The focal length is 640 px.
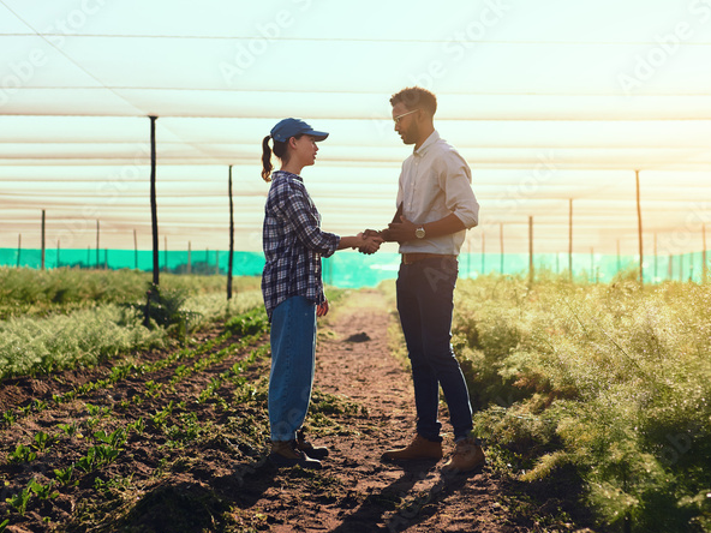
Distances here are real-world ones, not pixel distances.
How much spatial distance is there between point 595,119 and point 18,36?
832 cm

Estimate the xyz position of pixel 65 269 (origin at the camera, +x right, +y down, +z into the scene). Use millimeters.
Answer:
(-9640, 94, 21384)

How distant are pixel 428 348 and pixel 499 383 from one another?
2300mm

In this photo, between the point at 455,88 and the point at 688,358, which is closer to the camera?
the point at 688,358

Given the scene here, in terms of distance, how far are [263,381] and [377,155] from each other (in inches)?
263

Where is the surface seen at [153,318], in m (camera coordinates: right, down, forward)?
(-3.63, 0.93, 11.55)

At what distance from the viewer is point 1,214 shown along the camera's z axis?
27.7 meters

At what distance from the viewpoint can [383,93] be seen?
941cm

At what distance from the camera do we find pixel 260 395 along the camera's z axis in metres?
6.57

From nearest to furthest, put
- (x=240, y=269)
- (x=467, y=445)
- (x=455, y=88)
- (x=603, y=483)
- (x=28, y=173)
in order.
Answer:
(x=603, y=483) < (x=467, y=445) < (x=455, y=88) < (x=28, y=173) < (x=240, y=269)

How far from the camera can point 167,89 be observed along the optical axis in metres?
9.34

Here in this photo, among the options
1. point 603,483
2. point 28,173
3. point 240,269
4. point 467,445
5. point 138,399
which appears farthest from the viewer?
point 240,269

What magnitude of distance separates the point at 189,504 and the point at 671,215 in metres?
24.5

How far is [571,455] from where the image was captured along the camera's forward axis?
3.59 m

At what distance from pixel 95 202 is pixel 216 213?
4.72 m

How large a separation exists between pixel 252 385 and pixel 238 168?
10.5 metres

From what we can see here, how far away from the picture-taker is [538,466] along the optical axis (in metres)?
3.74

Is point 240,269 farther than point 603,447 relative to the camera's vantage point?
Yes

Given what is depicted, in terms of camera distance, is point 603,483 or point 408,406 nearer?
point 603,483

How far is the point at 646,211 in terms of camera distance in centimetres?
2287

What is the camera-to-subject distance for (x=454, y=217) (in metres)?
3.93

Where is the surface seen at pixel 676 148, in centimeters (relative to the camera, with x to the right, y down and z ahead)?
(606, -224, 1207)

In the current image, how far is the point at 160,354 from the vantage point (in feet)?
31.6
